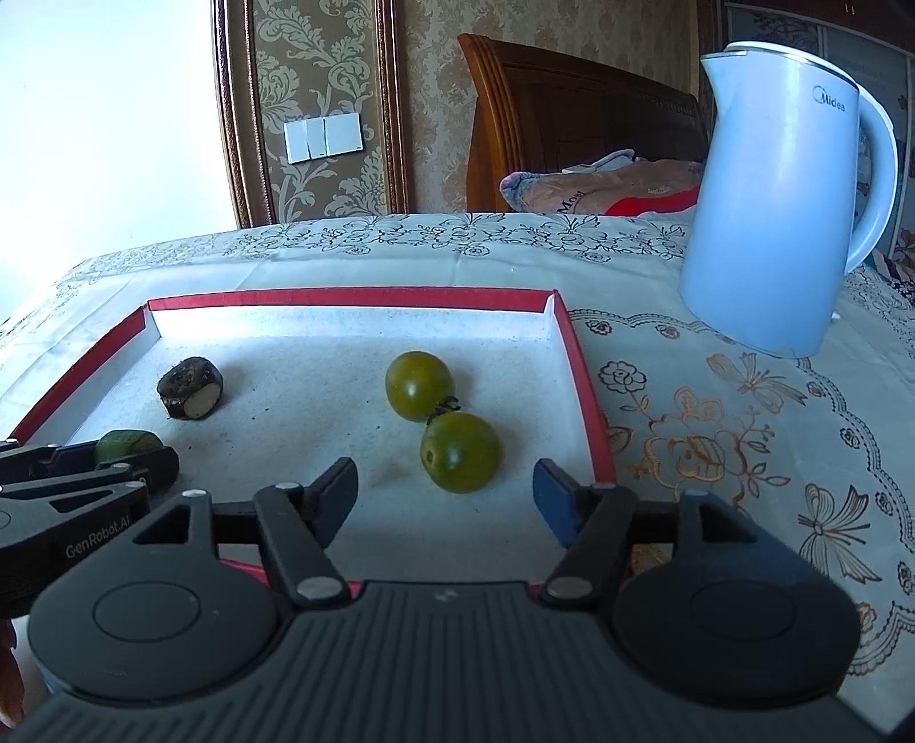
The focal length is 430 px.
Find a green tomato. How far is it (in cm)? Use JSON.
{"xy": [458, 447], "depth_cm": 16.4}
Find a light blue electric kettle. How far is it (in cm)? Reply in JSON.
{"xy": [773, 243], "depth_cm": 22.9}
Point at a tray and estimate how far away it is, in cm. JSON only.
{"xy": [303, 359], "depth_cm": 26.2}
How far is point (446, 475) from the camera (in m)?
0.17
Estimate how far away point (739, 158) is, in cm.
22.9
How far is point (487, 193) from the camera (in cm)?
109.5
